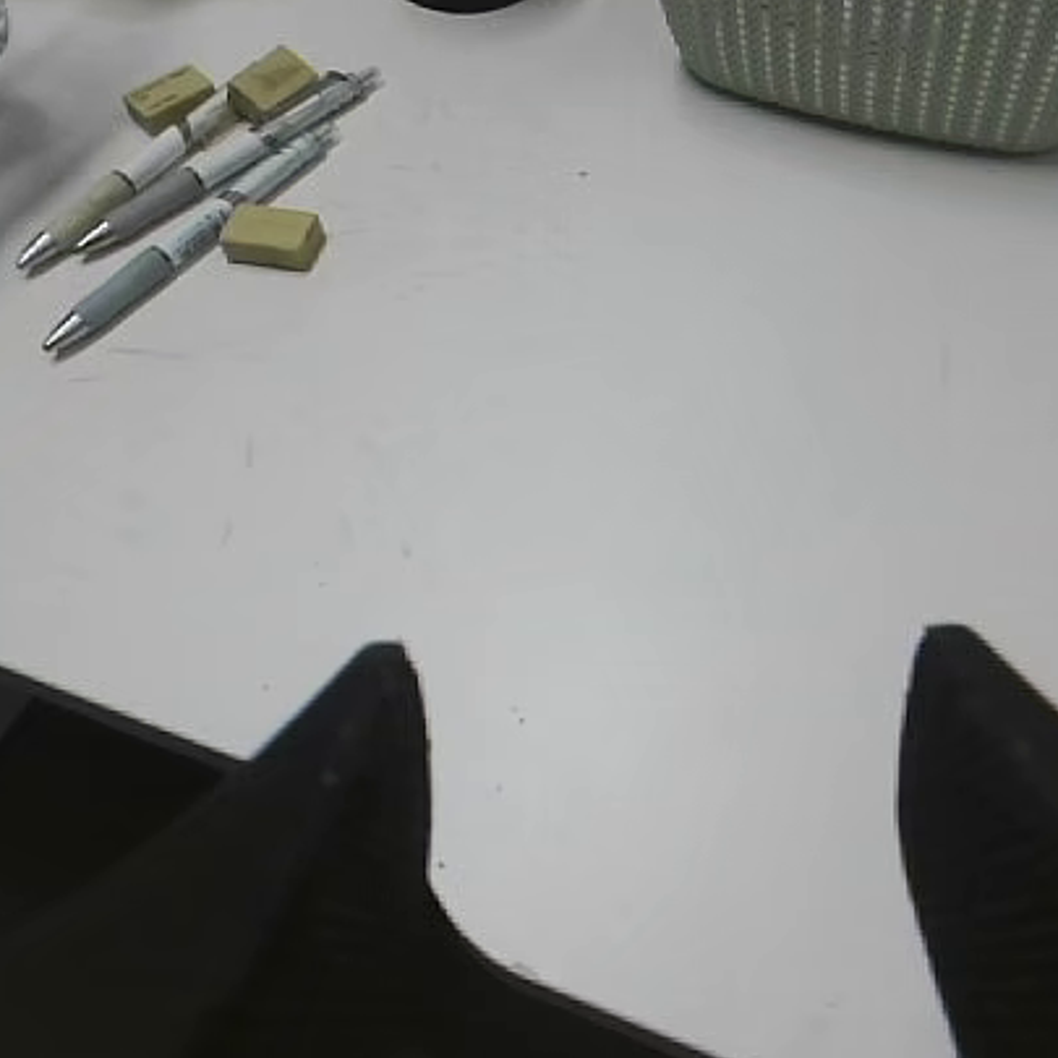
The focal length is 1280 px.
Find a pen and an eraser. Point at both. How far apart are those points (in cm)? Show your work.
Pen: at (165, 259), depth ≈ 48.6 cm
Eraser: at (265, 236), depth ≈ 48.4 cm
Gap across the image ≈ 3.9 cm
Depth gap = 48.6 − 48.4 = 0.2 cm
Straight-line distance = √(gap across the image² + depth gap²) = √(3.9² + 0.2²) = 3.9 cm
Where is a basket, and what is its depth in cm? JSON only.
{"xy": [967, 14], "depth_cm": 45.7}
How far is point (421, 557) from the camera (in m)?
0.407
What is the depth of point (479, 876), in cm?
34.6
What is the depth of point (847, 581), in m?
0.396
